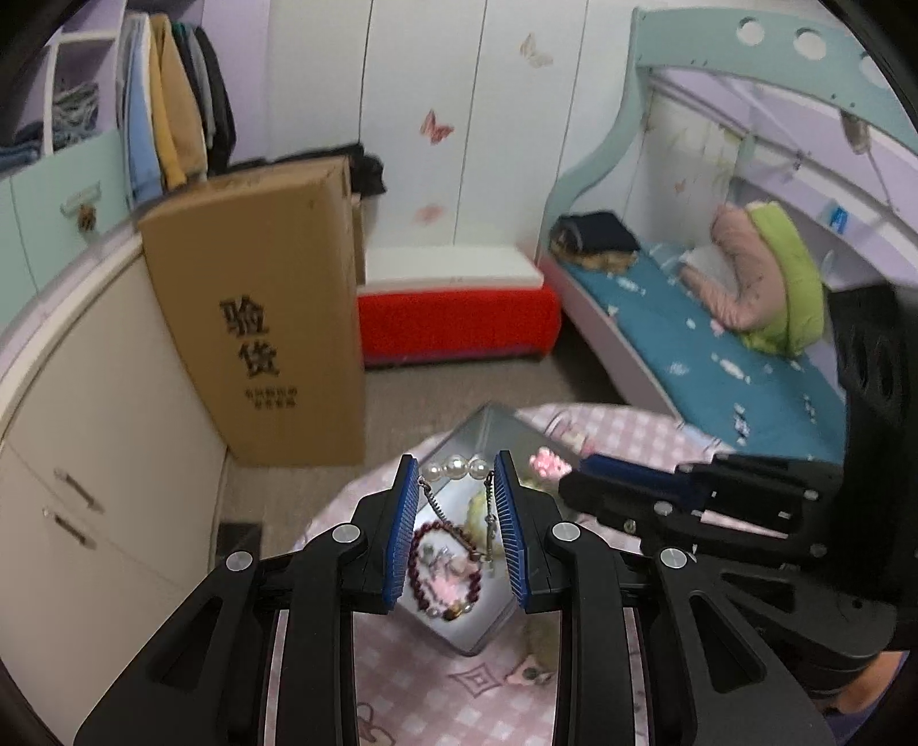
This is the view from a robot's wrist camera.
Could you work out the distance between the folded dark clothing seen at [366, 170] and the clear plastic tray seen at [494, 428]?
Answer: 1012 mm
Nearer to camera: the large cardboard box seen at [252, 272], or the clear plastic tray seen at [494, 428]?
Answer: the clear plastic tray
